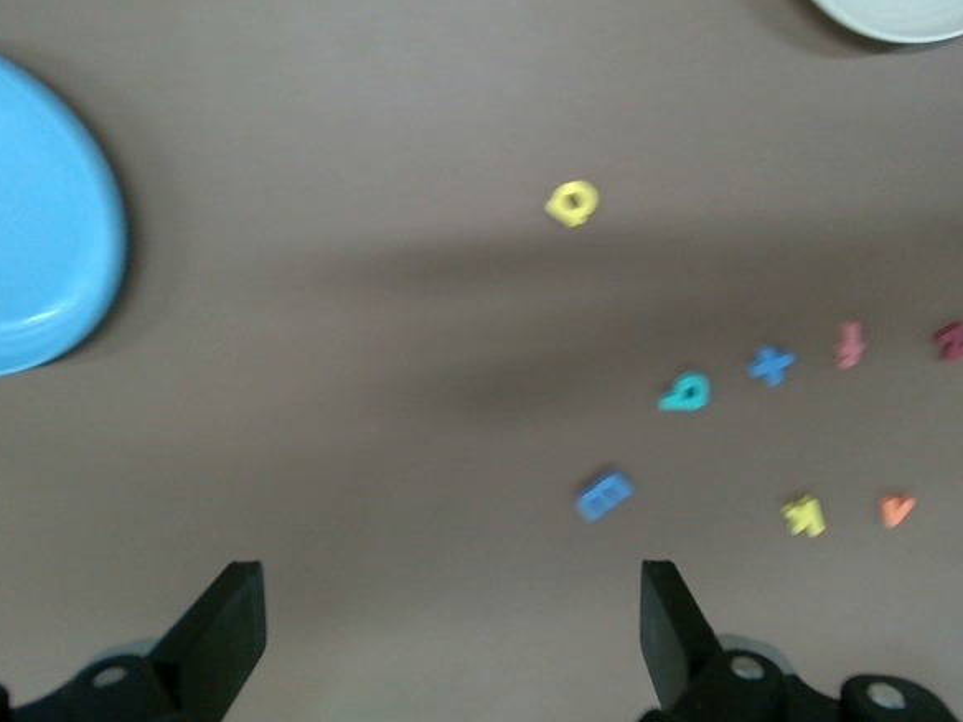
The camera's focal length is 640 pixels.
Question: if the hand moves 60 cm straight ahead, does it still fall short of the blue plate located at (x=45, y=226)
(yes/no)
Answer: No.

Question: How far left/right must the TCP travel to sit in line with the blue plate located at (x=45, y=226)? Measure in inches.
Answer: left 10

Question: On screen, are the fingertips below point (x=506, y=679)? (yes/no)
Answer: No.

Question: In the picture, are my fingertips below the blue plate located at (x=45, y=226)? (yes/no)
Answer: Yes.

